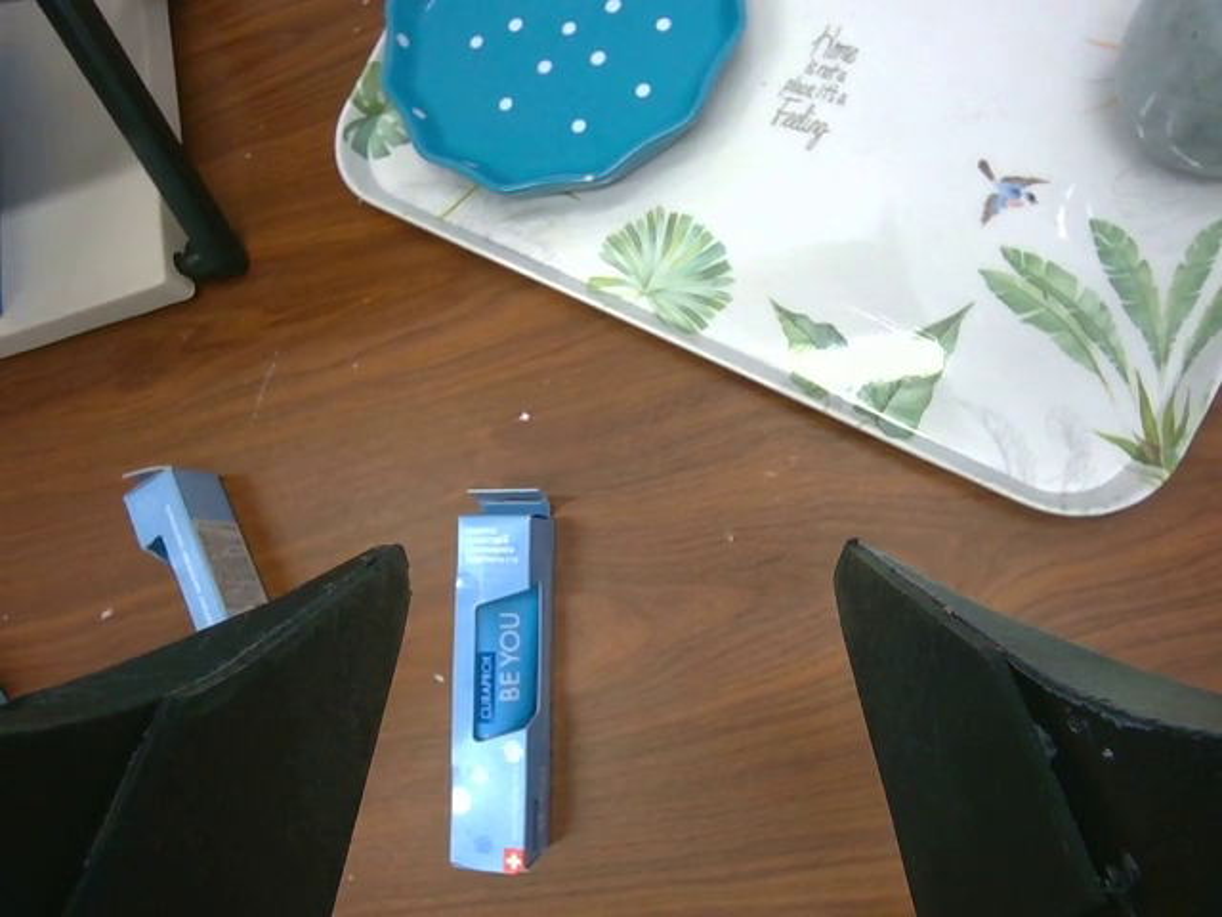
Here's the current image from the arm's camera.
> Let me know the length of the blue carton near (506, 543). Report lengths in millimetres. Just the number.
172
